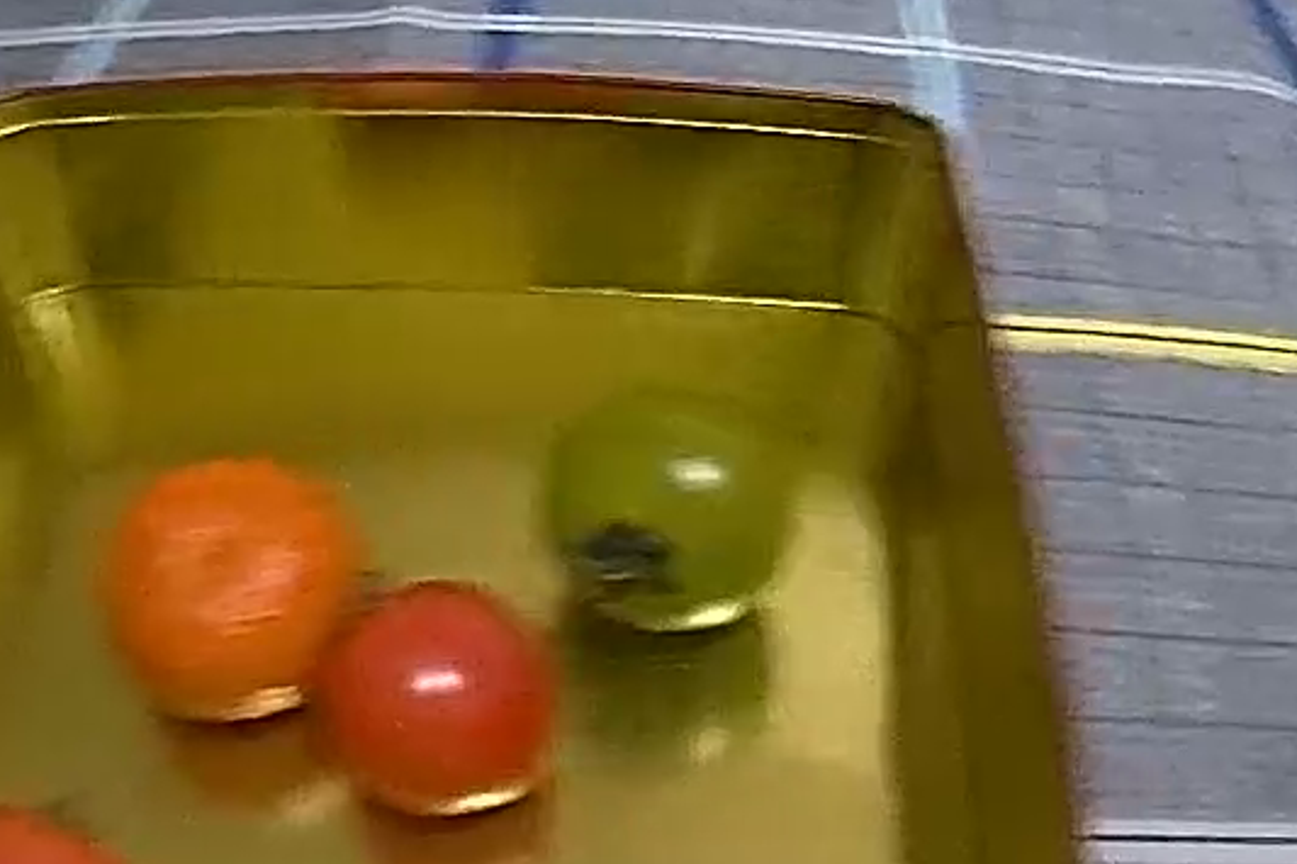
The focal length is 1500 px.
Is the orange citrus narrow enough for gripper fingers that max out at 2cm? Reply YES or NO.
NO
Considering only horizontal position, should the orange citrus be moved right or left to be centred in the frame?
right
